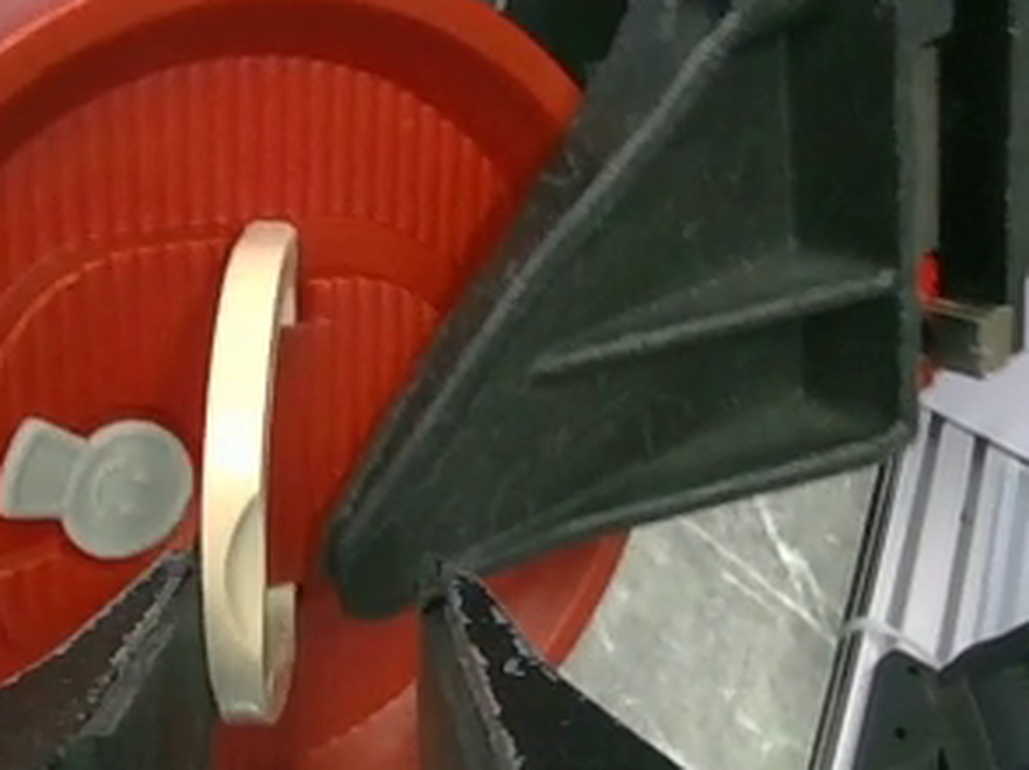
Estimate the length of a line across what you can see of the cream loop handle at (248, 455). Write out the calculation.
Real size: about 5.3 cm
Opposite edges: (248, 225), (248, 719)
Apparent size = 719 - 225 = 494 px
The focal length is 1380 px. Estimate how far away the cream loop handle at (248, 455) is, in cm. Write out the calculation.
Distance = focal length * real size / apparent size = 1380 * 5.3 / 494 = 14.8 cm
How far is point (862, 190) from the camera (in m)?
0.166
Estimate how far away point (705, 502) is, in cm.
17.5
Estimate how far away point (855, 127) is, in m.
0.163
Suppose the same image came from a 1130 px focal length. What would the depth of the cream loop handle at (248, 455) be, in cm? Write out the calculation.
Distance = focal length * real size / apparent size = 1130 * 5.3 / 494 = 12.1 cm
